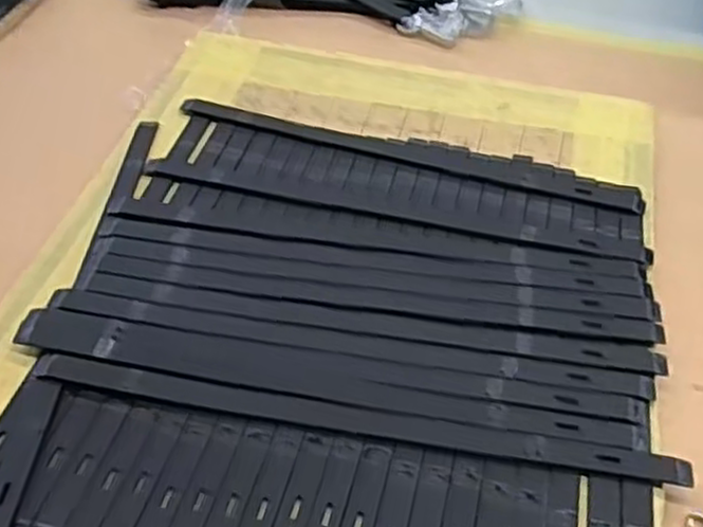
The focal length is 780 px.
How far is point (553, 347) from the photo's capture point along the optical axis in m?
0.453

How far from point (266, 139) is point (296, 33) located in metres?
0.166

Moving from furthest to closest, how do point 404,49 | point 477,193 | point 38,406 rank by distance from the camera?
1. point 404,49
2. point 477,193
3. point 38,406

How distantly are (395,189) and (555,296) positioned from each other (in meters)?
0.143

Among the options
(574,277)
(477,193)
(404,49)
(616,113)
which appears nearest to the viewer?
(574,277)

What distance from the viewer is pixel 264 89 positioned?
656mm

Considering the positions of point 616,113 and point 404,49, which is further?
point 404,49

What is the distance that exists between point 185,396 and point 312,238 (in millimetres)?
147

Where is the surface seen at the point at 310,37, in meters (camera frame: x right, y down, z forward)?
(-0.038, -0.206, 0.718)

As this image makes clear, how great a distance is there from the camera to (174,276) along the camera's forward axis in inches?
19.55

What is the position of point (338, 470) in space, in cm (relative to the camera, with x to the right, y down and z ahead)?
(-0.6, 10.7, 40.5)

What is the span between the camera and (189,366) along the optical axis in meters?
0.445

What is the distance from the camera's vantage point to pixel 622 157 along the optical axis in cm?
58.9

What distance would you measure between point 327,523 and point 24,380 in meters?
0.192

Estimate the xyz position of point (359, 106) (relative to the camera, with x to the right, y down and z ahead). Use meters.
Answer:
(0.007, -0.128, 0.641)

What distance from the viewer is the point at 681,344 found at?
1.558 ft

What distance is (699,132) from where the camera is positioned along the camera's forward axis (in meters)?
0.613

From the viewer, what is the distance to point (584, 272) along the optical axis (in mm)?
500

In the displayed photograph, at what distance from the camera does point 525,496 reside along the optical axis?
394mm

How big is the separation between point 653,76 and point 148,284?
46.2 cm

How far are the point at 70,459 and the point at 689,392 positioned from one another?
0.346m

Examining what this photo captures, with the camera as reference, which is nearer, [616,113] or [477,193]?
[477,193]
